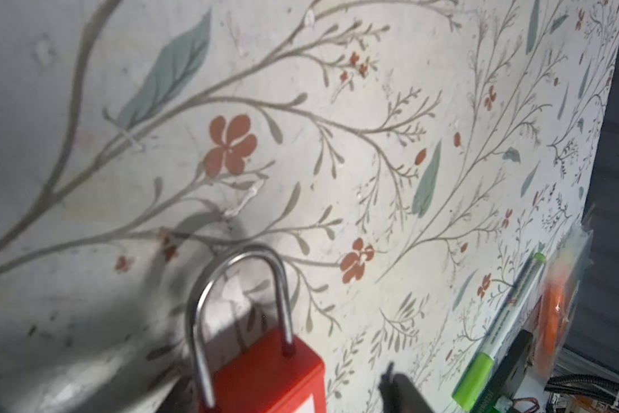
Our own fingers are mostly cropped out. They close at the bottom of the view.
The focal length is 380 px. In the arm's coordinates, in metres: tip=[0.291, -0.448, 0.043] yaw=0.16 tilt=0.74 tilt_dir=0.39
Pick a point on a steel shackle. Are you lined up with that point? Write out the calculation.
Steel shackle: at (200, 346)
Going straight down, the gripper lands at: (229, 343)
Offset right in the image ≈ -0.012 m
Offset up in the image ≈ 0.012 m
Image right, in the arm's axes = (cos(yaw), sin(yaw)) = (cos(0.16), sin(0.16)) = (0.987, 0.159)
Image up, in the arm's axes = (-sin(yaw), cos(yaw)) = (-0.159, 0.987)
Move = offset right * image right + offset up * image up = -0.012 * (0.987, 0.159) + 0.012 * (-0.159, 0.987) = (-0.014, 0.010) m
Goal = tip + move = (0.291, -0.448) + (-0.014, 0.010) = (0.277, -0.438) m
Distance to move = sqrt((-0.014)^2 + 0.010^2) = 0.017 m
Lined up (within 0.02 m)? 0.017 < 0.02, so yes
